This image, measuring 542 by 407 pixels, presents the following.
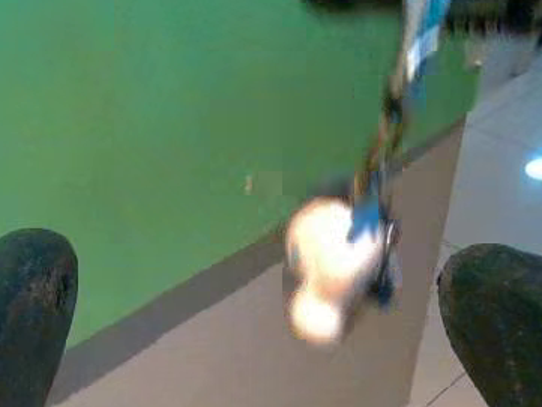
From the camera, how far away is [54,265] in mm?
88

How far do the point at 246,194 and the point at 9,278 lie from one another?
1.369 feet

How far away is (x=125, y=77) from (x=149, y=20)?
38 mm

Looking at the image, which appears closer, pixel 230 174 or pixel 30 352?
pixel 30 352

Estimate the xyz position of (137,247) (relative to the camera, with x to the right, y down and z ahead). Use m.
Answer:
(-0.097, 0.032, 0.434)

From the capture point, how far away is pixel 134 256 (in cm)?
43.5

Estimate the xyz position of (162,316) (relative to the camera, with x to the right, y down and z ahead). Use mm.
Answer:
(-90, 94, 497)

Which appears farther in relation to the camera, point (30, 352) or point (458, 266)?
point (458, 266)

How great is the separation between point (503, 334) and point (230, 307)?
1.573 ft

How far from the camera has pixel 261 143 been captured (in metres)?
0.479

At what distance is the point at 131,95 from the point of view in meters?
0.382

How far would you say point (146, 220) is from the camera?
0.429m

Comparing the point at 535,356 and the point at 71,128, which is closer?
the point at 535,356

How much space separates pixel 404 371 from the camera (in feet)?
3.027

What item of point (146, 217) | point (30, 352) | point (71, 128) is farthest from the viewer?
point (146, 217)

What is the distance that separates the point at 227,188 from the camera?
1.553ft

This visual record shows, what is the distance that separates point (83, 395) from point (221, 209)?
0.184m

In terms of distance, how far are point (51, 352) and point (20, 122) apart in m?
0.283

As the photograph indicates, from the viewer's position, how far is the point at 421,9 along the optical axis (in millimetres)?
127

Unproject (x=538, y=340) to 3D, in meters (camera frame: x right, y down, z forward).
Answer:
(0.034, 0.018, 0.081)

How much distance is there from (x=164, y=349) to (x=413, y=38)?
43.3 cm

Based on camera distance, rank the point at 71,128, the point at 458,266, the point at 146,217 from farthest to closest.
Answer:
the point at 146,217 → the point at 71,128 → the point at 458,266

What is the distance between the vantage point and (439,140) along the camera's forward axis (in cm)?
71.7
